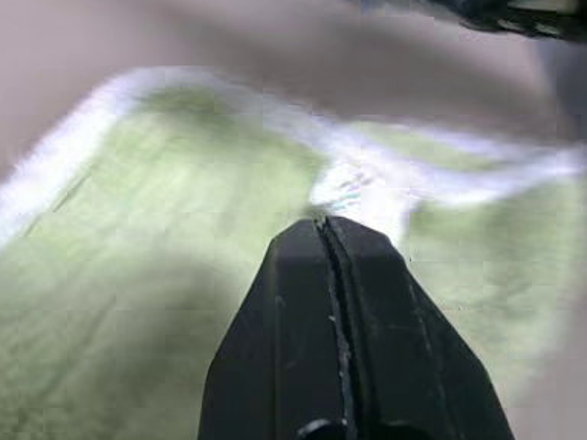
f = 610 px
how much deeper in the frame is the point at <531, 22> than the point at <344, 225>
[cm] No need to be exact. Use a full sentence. Seen from the camera, the point at <531, 22> lies further off than the point at <344, 225> by about 6 cm.
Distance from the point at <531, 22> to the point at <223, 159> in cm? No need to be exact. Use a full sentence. The estimated distance from the point at <531, 22> to the point at <223, 159> is 9 cm.
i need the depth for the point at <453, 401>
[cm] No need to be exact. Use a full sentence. The point at <453, 401> lies at roughly 6 cm from the camera.
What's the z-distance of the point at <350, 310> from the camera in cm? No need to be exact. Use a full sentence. Relative to the camera, the point at <350, 310> sits at a depth of 7 cm.
